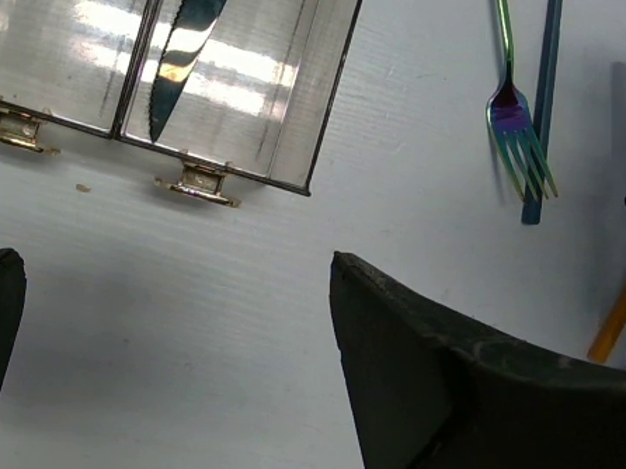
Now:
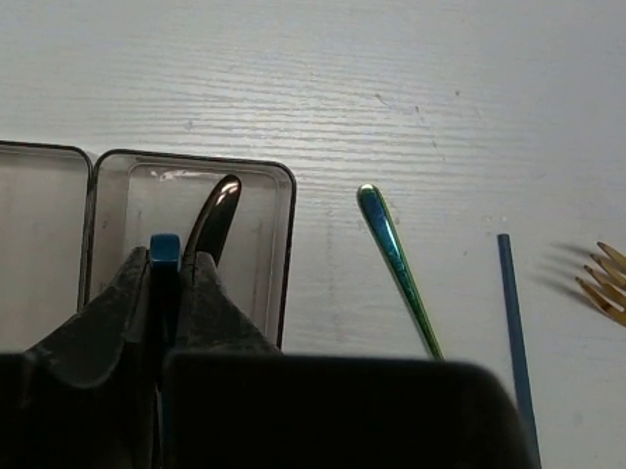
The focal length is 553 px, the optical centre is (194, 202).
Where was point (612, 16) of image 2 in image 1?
out of view
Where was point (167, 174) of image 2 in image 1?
out of view
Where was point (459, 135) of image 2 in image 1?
out of view
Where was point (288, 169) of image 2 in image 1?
out of view
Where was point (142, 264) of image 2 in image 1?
on the gripper
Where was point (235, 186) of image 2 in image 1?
out of view
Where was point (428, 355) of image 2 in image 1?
out of view
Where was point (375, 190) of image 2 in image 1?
out of view
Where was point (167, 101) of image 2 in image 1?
out of view
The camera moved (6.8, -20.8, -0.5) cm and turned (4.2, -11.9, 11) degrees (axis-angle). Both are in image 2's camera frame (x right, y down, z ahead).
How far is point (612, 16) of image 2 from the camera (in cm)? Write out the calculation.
Same point in image 1: out of view, so can't triangulate
Depth by eye ≈ 25.2 cm
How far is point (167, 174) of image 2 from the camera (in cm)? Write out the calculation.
Same point in image 1: out of view, so can't triangulate
Depth by eye ≈ 26.9 cm
